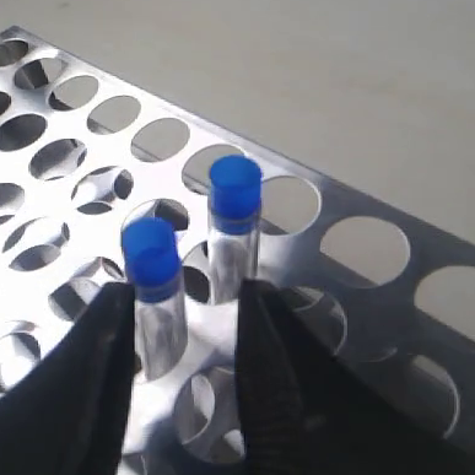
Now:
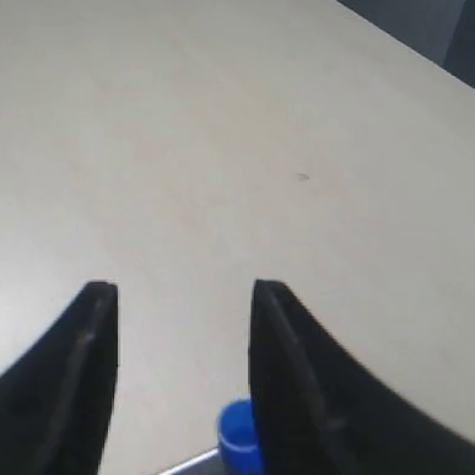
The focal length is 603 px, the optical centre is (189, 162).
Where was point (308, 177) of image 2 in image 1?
[69, 3]
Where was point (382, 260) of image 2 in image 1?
[123, 28]
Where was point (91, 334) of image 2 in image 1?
on the gripper
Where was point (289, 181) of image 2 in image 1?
[54, 11]
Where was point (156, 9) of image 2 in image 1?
out of view
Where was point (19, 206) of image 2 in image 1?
out of view
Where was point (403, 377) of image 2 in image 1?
[136, 79]
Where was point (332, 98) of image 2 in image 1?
out of view
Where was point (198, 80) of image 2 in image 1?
out of view
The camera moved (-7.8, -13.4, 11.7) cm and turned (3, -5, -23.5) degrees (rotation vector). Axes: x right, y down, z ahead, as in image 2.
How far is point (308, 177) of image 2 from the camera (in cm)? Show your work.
Match in image 1: (69, 3)
Lens distortion: small
With the camera's turn undone = (69, 3) rotated by (-3, 5, 23.5) degrees = (188, 14)
Shift in y = 14 - 177 = -163 px
Pixels from centre = 14 - 162 = -148 px
Depth = (focal length * move down - pixels from centre * move ahead) / shift = (603 * (-13.4) - (-148) * 11.7) / (-163) = (-8080.2 - (-1731.6)) / (-163) = -6348.6 / (-163) = 38.9 cm
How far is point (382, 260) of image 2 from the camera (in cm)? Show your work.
Match in image 1: (123, 28)
Lens distortion: small
With the camera's turn undone = (123, 28) rotated by (-3, 5, 23.5) degrees = (227, 56)
Shift in y = 56 - 260 = -204 px
Pixels from centre = 56 - 162 = -106 px
Depth = (focal length * move down - pixels from centre * move ahead) / shift = (603 * (-13.4) - (-106) * 11.7) / (-204) = (-8080.2 - (-1240.2)) / (-204) = -6840 / (-204) = 33.5 cm
